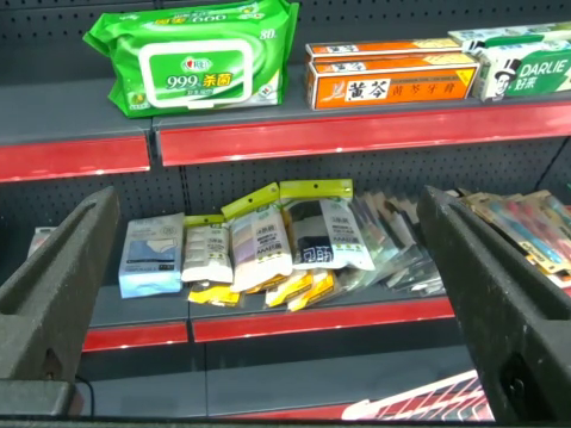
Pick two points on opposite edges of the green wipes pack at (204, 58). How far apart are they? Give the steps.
True span: about 18.8 cm
Edges: (112, 66), (288, 51)
Span in the image = sqrt((288 - 112)^2 + (66 - 51)^2) = 177 px
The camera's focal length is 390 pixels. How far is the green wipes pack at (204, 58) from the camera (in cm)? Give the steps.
Distance = focal length * true span / span in the image = 390 * 18.8 / 177 = 41.4 cm
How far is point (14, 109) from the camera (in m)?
0.489
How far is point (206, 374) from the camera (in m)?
1.060
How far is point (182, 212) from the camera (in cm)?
87.8
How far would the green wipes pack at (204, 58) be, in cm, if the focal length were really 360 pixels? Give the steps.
Distance = focal length * true span / span in the image = 360 * 18.8 / 177 = 38.2 cm
